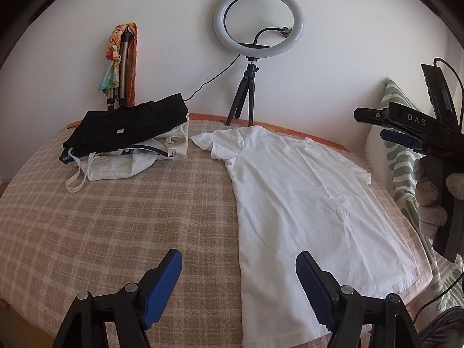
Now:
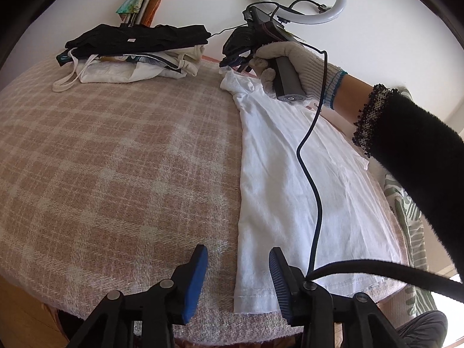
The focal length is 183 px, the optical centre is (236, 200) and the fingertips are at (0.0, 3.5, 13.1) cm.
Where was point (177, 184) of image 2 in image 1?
[192, 273]
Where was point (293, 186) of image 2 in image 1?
[285, 248]
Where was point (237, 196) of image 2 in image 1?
[238, 271]
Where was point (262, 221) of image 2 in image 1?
[258, 290]
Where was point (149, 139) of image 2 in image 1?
[163, 238]
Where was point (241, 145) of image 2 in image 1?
[237, 221]
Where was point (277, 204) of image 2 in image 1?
[271, 270]
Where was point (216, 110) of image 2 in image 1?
[212, 188]
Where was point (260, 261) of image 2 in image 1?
[259, 319]
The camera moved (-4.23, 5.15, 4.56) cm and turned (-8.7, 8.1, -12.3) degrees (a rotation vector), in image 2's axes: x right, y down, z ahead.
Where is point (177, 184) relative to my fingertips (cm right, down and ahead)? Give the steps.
Match in image 1: (192, 273)
Lens distortion: too large to triangulate
Estimated depth ≈ 14.5 cm
Right of the camera = (x − centre x) × depth / focal length = (177 − 236) × 14.5 / 183 = -4.7 cm
Down from the camera = (y − centre y) × depth / focal length = (184 − 200) × 14.5 / 183 = -1.3 cm
From the fingertips = (right, down, depth) − fingertips = (-4.7, -1.3, 14.5) − (0.0, 3.5, 13.1) = (-4.7, -4.8, 1.4) cm
Would the fingertips close on that exact spot? no
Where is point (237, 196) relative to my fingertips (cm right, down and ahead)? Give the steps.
Match in image 1: (238, 271)
Lens distortion: too large to triangulate
Estimated depth ≈ 16.8 cm
Right of the camera = (x − centre x) × depth / focal length = (237 − 236) × 16.8 / 183 = 0.1 cm
Down from the camera = (y − centre y) × depth / focal length = (196 − 200) × 16.8 / 183 = -0.4 cm
From the fingertips = (right, down, depth) − fingertips = (0.1, -0.4, 16.8) − (0.0, 3.5, 13.1) = (0.1, -3.9, 3.7) cm
Would the fingertips close on that exact spot? no
